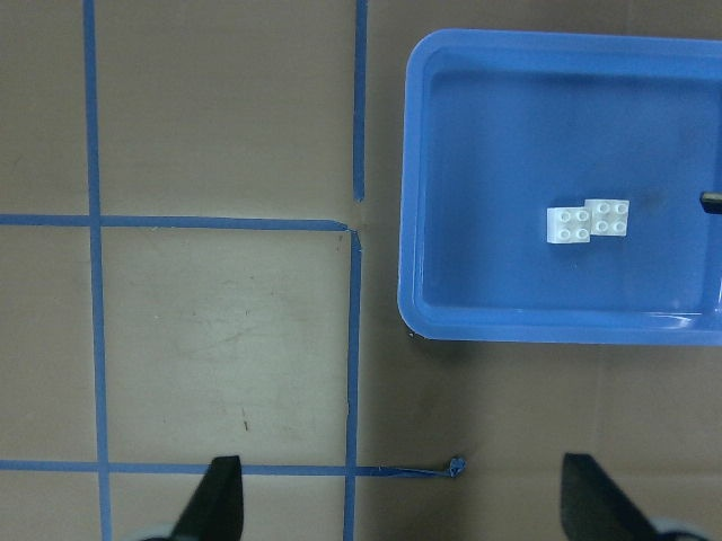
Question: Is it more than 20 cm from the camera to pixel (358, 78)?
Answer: yes

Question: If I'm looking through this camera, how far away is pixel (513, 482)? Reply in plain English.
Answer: The distance between the lens and pixel (513, 482) is 51 cm.

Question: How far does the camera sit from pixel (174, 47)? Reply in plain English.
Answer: Pixel (174, 47) appears at a camera distance of 46 cm.

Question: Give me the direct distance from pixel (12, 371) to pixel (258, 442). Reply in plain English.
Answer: Going straight from pixel (12, 371) to pixel (258, 442) covers 24 cm.

